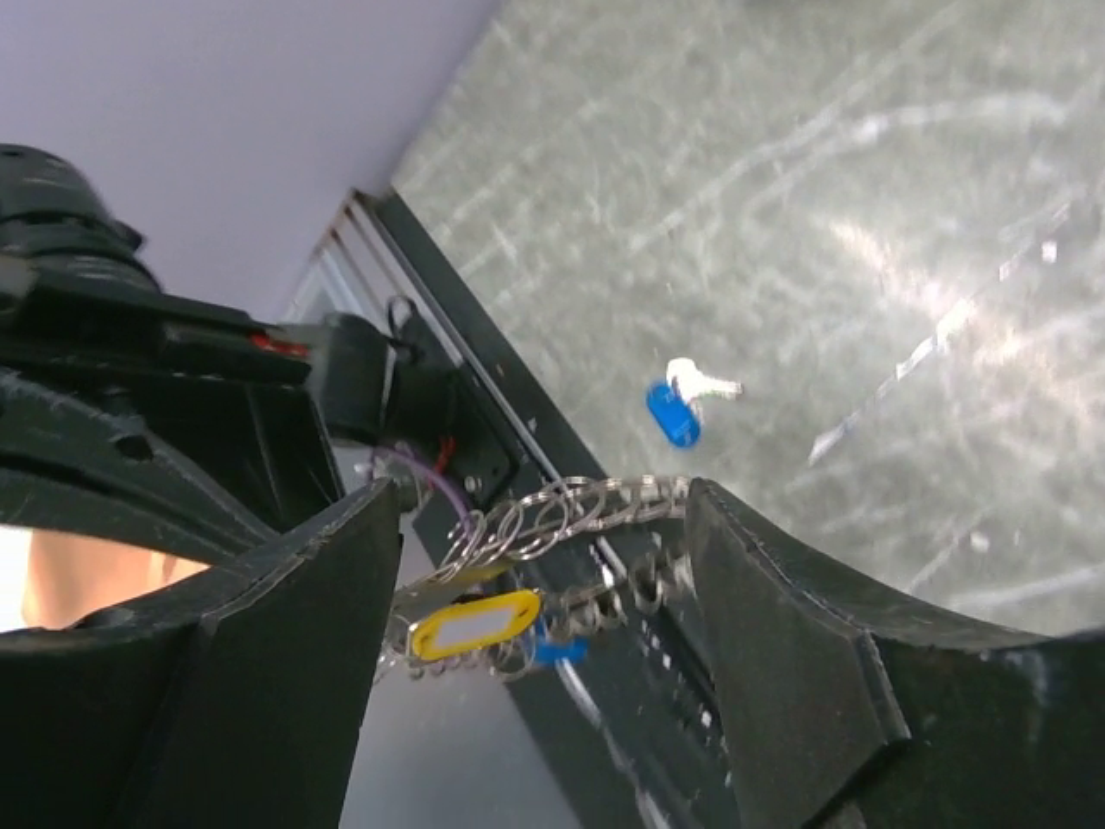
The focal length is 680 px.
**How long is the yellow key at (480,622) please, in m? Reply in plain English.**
Lengthwise, the yellow key at (480,622) comes in at around 0.043 m.

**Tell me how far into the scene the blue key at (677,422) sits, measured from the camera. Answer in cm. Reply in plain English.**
The distance between the lens and the blue key at (677,422) is 42.7 cm.

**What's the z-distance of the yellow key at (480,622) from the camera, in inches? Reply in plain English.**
The depth of the yellow key at (480,622) is 8.6 in.

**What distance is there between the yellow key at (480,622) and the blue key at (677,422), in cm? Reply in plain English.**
A straight line from the yellow key at (480,622) to the blue key at (677,422) would be 23.8 cm long.

